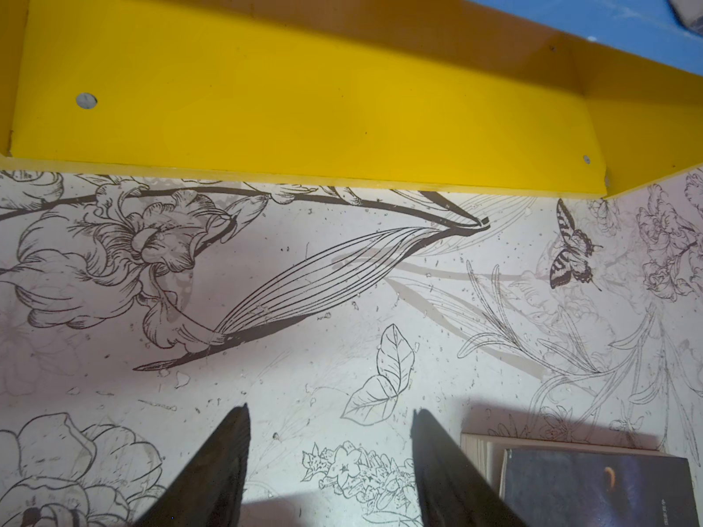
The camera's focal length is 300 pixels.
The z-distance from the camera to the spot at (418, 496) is 9.4cm.
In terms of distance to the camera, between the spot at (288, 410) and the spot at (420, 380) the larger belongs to the spot at (420, 380).
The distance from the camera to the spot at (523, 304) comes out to 26.2cm.
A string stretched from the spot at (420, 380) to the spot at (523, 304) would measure 11.9cm.
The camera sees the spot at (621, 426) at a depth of 27.3cm.
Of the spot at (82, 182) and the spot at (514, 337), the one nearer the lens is the spot at (82, 182).
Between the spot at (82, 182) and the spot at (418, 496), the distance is 21.5cm.
